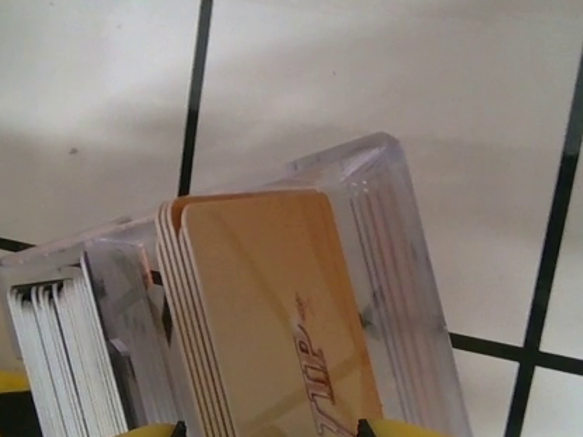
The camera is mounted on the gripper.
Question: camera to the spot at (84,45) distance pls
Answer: about 17.1 centimeters

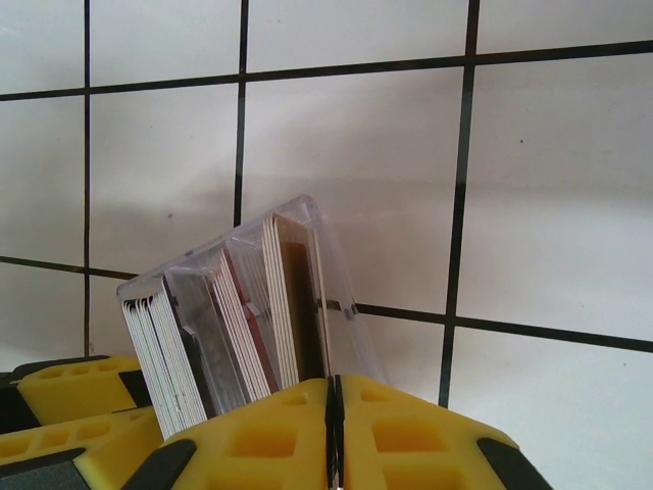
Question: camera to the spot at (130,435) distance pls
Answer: about 14.1 centimeters

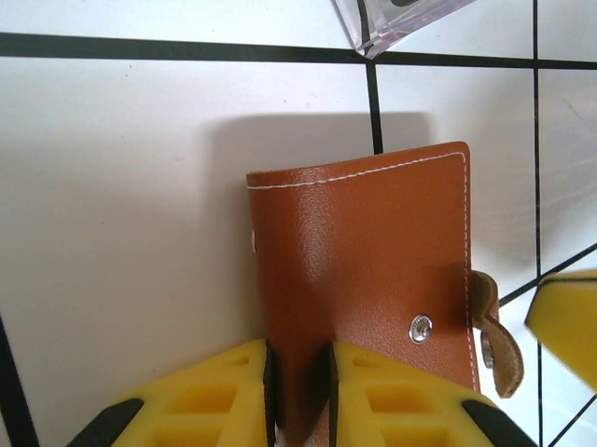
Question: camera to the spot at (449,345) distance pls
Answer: about 11.2 centimeters

